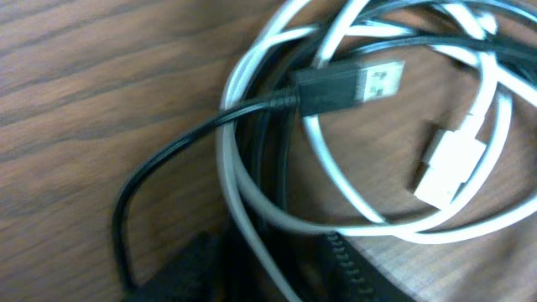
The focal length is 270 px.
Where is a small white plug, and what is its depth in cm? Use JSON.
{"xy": [454, 153], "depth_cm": 10.1}
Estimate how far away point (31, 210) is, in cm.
9.8
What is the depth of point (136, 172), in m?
0.10
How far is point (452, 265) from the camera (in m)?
0.10
